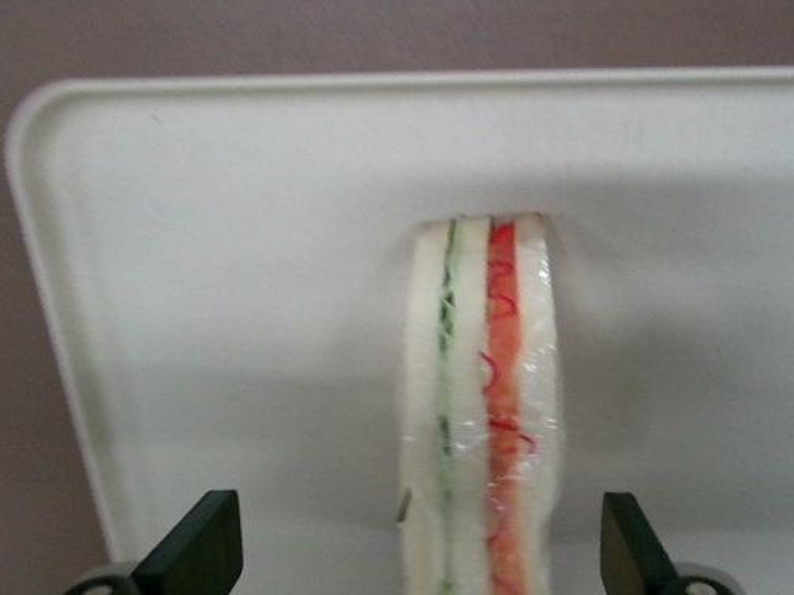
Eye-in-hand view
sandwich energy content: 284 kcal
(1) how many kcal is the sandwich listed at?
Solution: The sandwich is listed at 284 kcal.
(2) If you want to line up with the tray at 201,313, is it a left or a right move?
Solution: left
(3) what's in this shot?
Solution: A plastic-wrapped sandwich with green and red fillings stands on edge in a white tray, with dark gripper fingers at the bottom of the view.
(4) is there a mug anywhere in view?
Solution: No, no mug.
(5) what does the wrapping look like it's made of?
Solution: It looks like clear plastic film.
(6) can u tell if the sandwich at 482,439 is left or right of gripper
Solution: right
